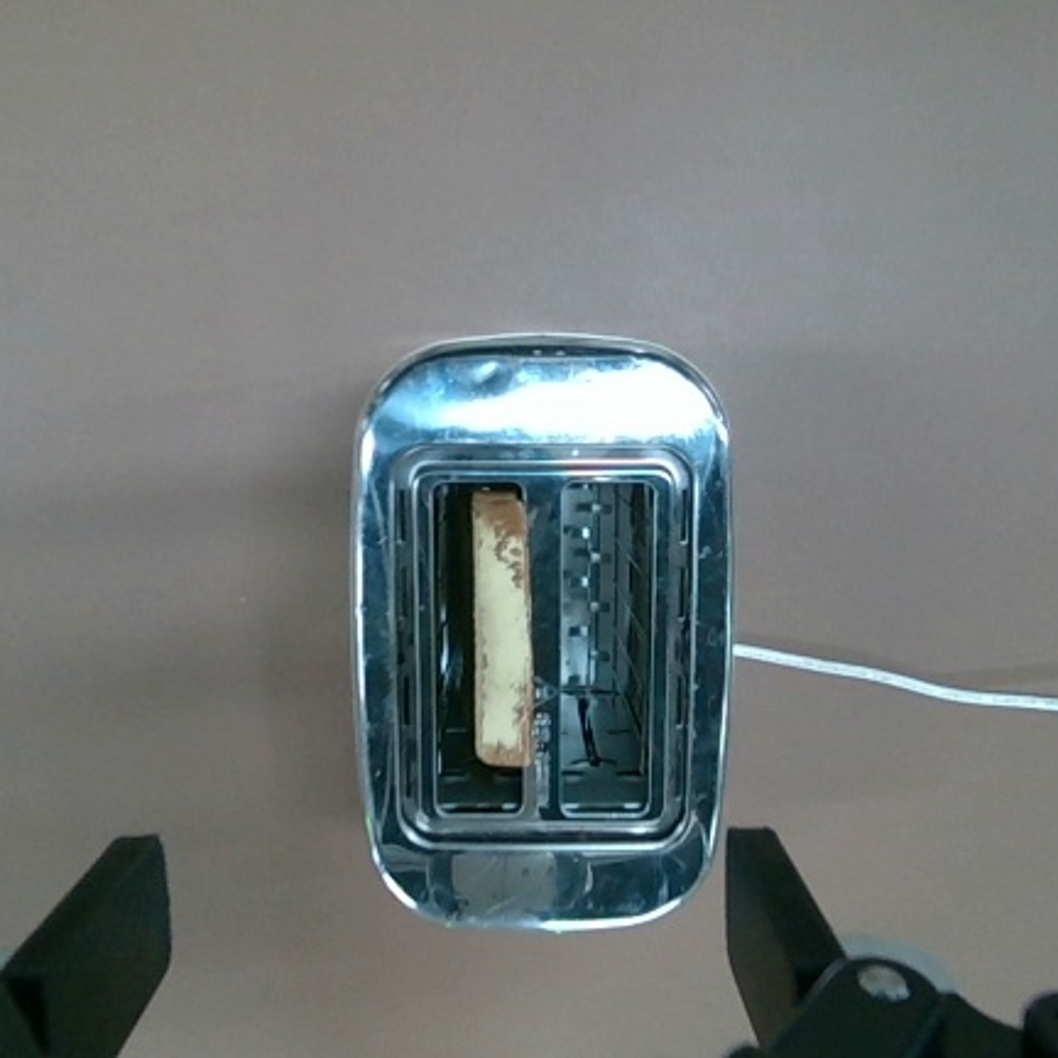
How wide must the gripper open to fit around the toaster? Reply in plain English.
=> The physical width of the toaster comes out to 0.154m.
The toaster — depth? Reply in plain English.
=> The toaster is at a depth of 0.386m.
Longest visible extent of the toaster? Reply in plain English.
=> The span of the toaster along its longest direction is 0.245m.
